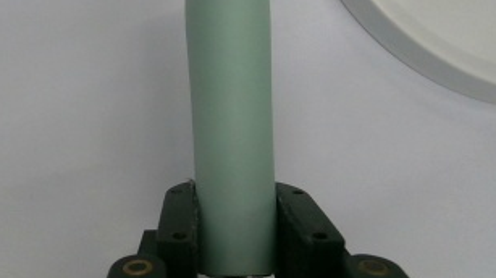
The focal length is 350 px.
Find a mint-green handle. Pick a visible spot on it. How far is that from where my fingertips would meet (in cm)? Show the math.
Where the fingertips would meet: pixel (227, 215), depth ≈ 11.4 cm
Mint-green handle: pixel (226, 21), depth ≈ 8.3 cm
Forward = object depth - fingertip depth = 8.3 - 11.4 = -3.1 cm
Right of the fingertips ≈ -0.3 cm
Down from the fingertips ≈ -4.8 cm
Total distance = √(forward² + right² + down²) = √((-3.1)² + (-0.3)² + (-4.8)²) = 5.7 cm
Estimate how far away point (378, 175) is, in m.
0.151
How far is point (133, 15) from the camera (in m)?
0.151
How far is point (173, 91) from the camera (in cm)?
14.7
